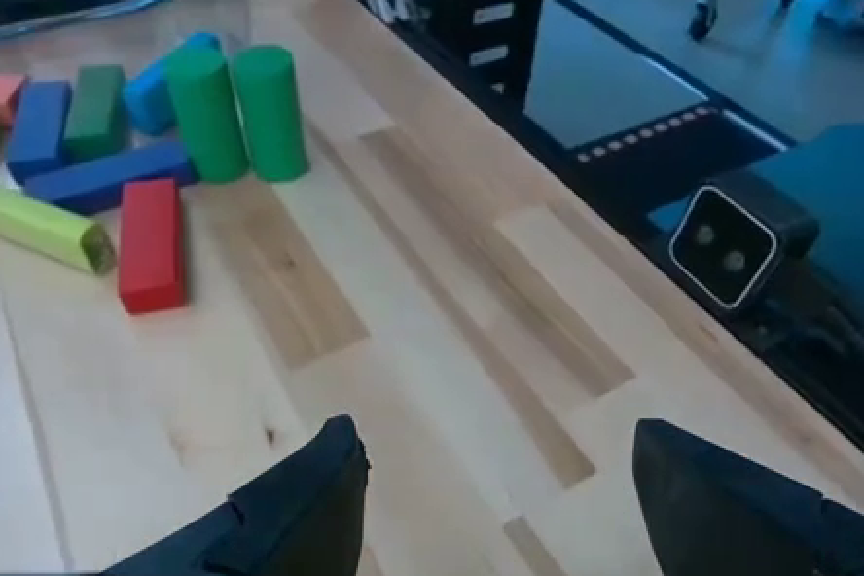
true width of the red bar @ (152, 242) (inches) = 1
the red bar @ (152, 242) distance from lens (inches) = 11
